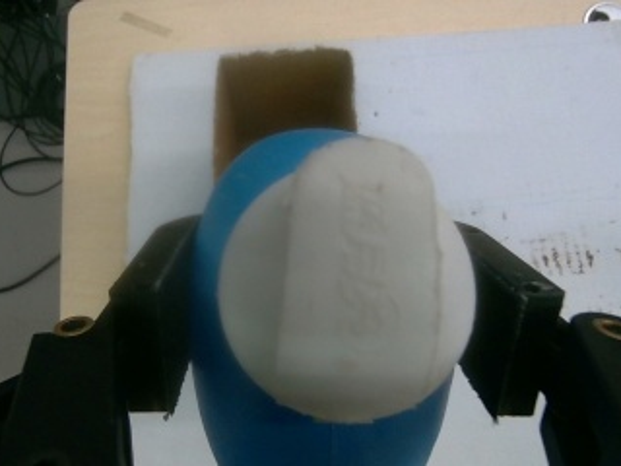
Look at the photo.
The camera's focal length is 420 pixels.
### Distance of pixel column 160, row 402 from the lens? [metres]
Roughly 0.077 m.

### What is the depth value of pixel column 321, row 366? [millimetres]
About 62 mm.

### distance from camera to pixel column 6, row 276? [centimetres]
The depth is 109.2 cm.

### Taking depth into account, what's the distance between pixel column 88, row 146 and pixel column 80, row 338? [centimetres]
Looks like 47.9 cm.

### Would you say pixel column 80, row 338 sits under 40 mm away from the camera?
no

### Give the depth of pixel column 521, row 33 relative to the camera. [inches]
About 19.6 in from the camera.

